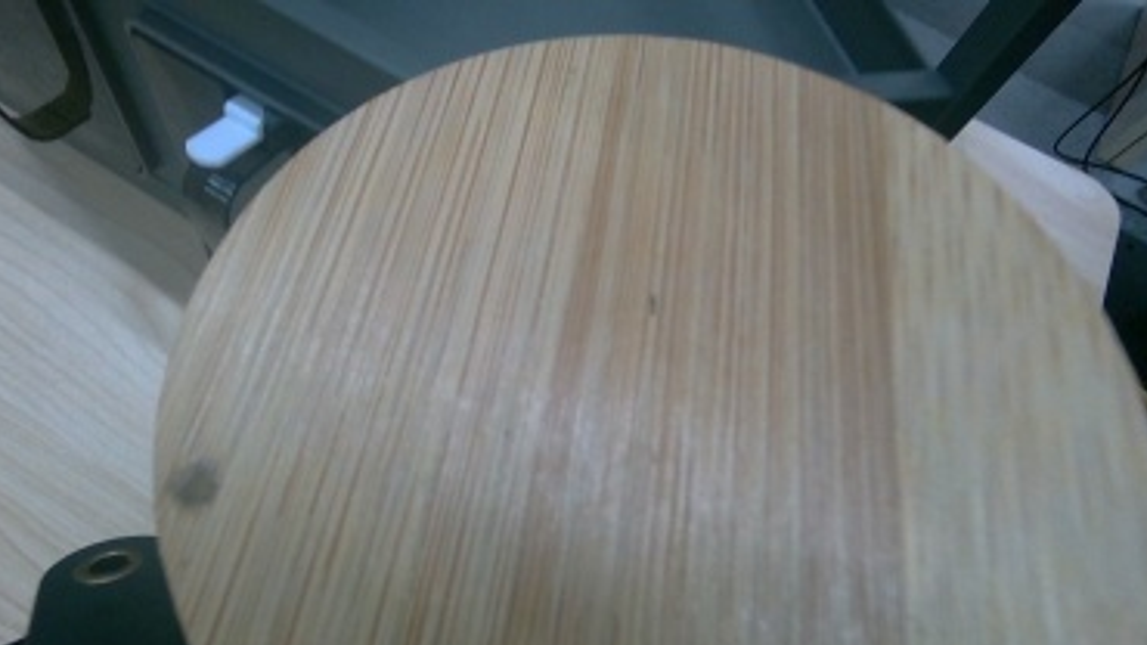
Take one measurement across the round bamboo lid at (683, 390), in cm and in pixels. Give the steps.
True size ≈ 8.6 cm
Edges: (165, 390), (1136, 390)
Apparent size = 1136 - 165 = 971 px
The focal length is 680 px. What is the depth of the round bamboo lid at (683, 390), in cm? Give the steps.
Depth = focal length * true size / apparent size = 680 * 8.6 / 971 = 6.0 cm
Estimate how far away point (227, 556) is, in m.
0.06
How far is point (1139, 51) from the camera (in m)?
1.47
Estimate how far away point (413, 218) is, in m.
0.07
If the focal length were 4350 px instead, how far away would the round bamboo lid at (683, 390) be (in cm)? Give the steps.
Depth = focal length * true size / apparent size = 4350 * 8.6 / 971 = 38.5 cm
